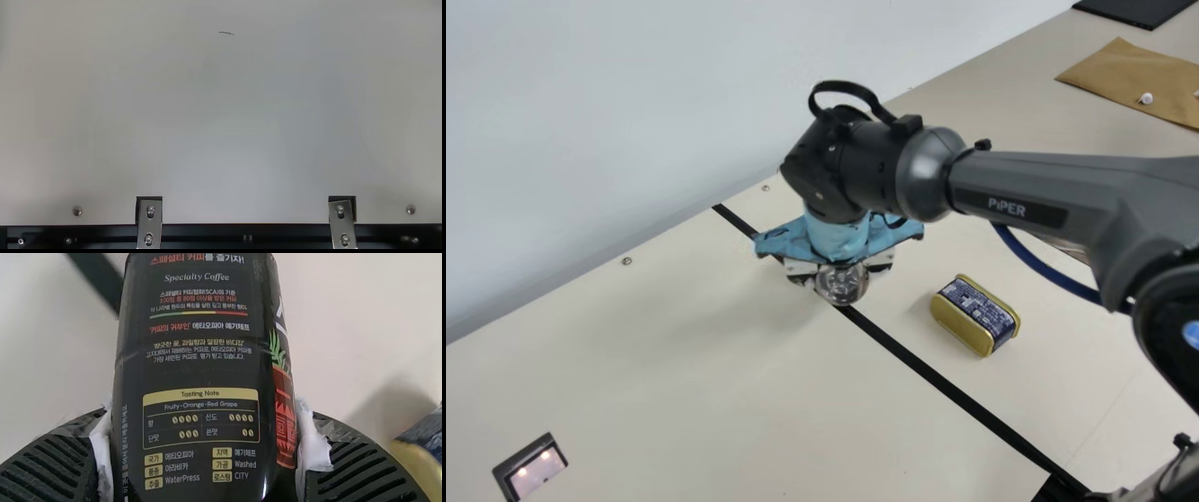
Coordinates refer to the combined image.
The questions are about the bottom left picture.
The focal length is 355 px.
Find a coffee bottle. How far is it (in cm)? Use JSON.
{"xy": [200, 377], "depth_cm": 9.6}
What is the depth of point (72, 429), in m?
0.102
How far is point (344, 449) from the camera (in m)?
0.095
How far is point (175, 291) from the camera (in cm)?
10.3
